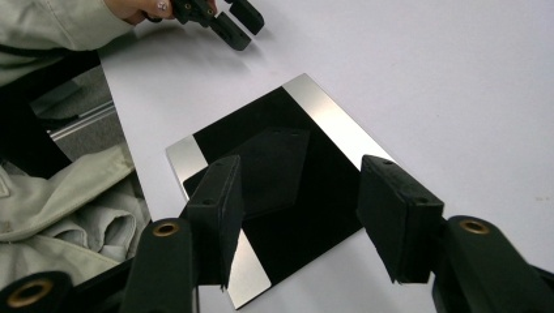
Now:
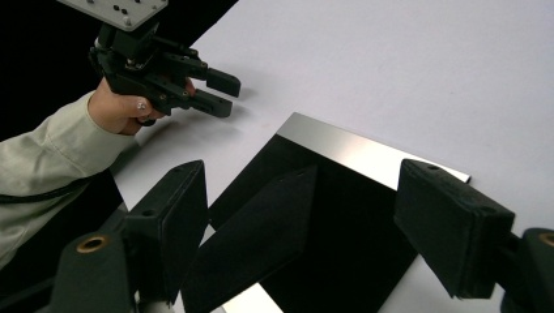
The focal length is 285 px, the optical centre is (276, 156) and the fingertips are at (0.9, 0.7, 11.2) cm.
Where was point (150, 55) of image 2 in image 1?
out of view
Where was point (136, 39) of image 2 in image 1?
out of view
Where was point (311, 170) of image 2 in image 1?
[305, 134]
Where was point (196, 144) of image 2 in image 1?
[200, 62]
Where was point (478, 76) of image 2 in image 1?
[464, 110]
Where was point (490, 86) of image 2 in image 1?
[467, 123]
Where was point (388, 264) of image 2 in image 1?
[338, 228]
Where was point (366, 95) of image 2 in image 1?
[371, 86]
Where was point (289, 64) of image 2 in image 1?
[314, 21]
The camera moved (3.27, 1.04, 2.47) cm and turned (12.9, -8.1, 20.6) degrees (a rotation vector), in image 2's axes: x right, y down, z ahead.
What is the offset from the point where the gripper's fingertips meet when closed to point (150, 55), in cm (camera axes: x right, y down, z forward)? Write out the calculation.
Match in image 1: out of view, so can't triangulate
Depth ≈ 29.0 cm
Right of the camera = (x - centre x) × depth / focal length = (150 - 276) × 29.0 / 285 = -12.8 cm
Down from the camera = (y - centre y) × depth / focal length = (55 - 156) × 29.0 / 285 = -10.3 cm
Offset = (right, down, depth) - fingertips = (-12.8, -10.3, 29.0) - (0.9, 0.7, 11.2) = (-13.7, -11.0, 17.8) cm
Is that point where the fingertips would close? no
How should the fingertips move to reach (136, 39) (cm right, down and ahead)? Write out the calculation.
Match in image 1: out of view, so can't triangulate
Depth ≈ 25.4 cm
Right of the camera = (x - centre x) × depth / focal length = (136 - 276) × 25.4 / 285 = -12.5 cm
Down from the camera = (y - centre y) × depth / focal length = (39 - 156) × 25.4 / 285 = -10.4 cm
Offset = (right, down, depth) - fingertips = (-12.5, -10.4, 25.4) - (0.9, 0.7, 11.2) = (-13.4, -11.1, 14.2) cm
Is that point where the fingertips would close? no
